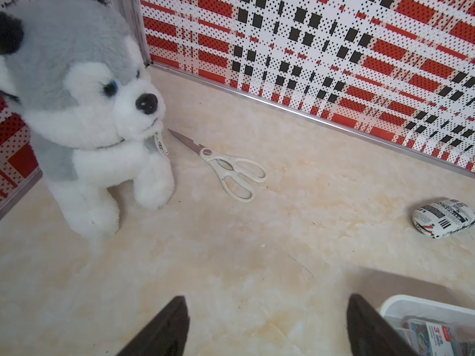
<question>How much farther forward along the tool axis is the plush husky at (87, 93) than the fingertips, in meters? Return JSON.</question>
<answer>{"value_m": 0.115}</answer>
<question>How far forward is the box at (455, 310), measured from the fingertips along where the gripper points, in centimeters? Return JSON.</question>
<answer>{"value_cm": 11.9}</answer>
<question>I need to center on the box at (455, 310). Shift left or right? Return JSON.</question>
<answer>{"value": "right"}</answer>
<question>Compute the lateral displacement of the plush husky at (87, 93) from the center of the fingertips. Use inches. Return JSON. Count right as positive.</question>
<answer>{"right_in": -5.4}</answer>
